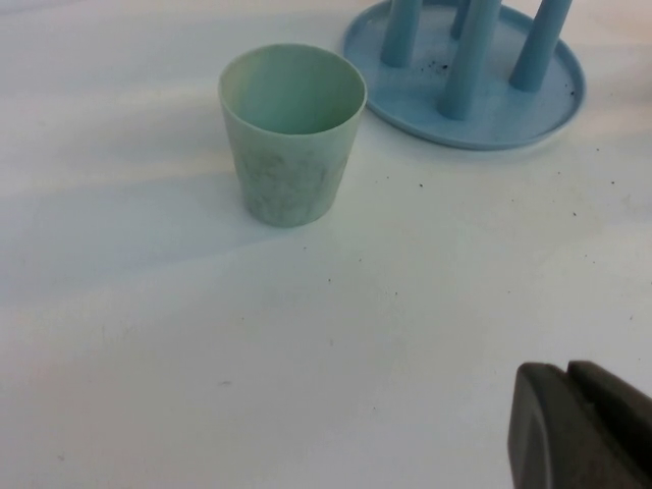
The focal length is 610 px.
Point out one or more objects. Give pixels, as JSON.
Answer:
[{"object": "mint-green cup", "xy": [291, 131]}]

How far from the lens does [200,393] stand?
0.316m

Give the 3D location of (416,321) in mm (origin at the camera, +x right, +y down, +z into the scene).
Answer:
(53, 39, 350)

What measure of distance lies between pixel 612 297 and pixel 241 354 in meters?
0.221

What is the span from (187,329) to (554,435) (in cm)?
27.5

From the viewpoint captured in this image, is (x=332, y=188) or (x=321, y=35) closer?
(x=332, y=188)

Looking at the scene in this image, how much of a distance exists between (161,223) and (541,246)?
240 mm

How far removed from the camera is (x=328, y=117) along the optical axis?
0.373 meters

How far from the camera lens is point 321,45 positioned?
0.515 metres

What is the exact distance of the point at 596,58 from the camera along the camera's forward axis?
52.4cm

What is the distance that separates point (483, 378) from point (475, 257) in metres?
0.083

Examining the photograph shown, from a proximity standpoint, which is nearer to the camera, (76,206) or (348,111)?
(348,111)

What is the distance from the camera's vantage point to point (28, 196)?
39.8 centimetres

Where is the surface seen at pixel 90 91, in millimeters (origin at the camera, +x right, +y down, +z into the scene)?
(-174, -122, 467)

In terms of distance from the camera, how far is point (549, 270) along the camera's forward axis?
0.378 meters

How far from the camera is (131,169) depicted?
16.43 inches

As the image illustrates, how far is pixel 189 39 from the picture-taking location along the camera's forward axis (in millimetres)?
515

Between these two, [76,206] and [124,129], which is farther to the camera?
[124,129]
